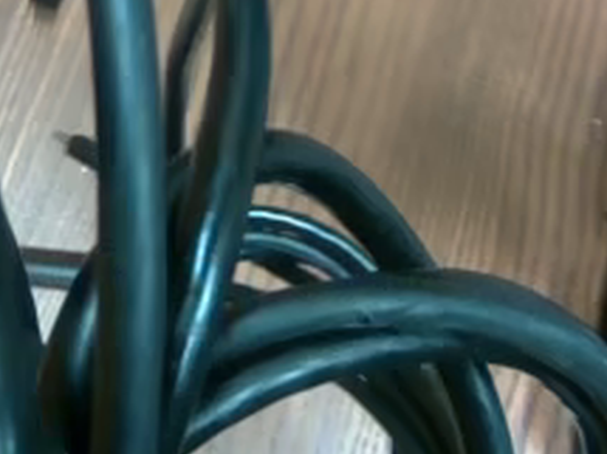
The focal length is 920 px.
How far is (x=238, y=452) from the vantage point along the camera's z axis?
37.4 cm

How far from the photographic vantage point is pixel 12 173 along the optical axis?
37.4 cm

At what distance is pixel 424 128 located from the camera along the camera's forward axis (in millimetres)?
432

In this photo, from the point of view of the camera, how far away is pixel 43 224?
37.3cm

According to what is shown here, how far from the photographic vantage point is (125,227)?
0.07 metres

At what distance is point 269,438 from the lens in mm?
378

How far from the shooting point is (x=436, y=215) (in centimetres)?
42.3

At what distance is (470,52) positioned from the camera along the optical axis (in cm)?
44.9
